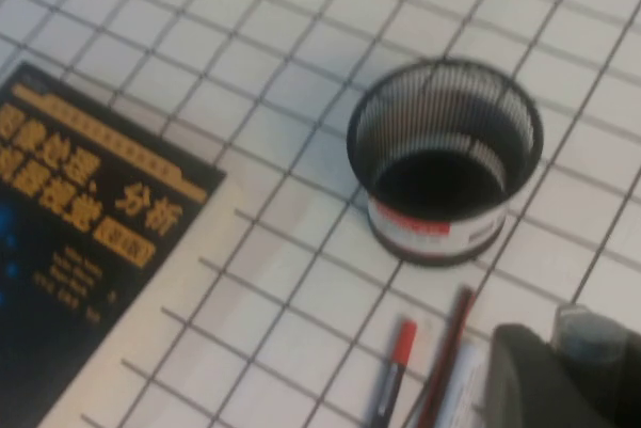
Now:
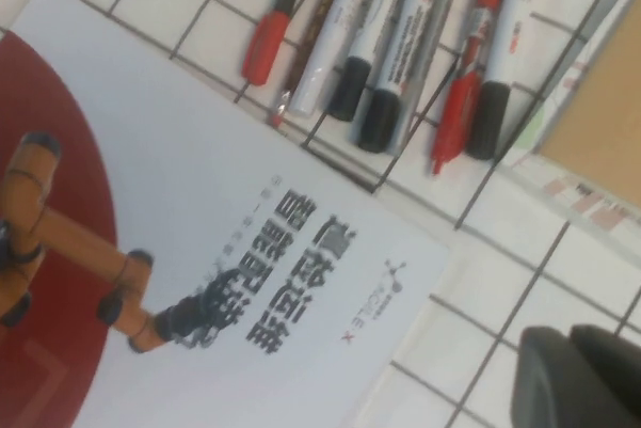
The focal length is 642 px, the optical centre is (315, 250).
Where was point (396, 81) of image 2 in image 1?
out of view
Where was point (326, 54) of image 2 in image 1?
out of view
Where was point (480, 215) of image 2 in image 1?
out of view
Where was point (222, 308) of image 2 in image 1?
out of view
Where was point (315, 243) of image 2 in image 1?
out of view
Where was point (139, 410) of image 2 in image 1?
out of view
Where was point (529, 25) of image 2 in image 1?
out of view
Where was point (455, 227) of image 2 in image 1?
out of view
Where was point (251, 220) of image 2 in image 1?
out of view
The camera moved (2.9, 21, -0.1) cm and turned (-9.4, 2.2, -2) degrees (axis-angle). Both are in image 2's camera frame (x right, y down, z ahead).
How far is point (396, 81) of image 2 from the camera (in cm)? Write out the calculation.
Same point in image 1: out of view, so can't triangulate
Depth ~ 35.2 cm
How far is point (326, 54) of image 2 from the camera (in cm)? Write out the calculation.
Same point in image 1: out of view, so can't triangulate
Depth ~ 36.1 cm
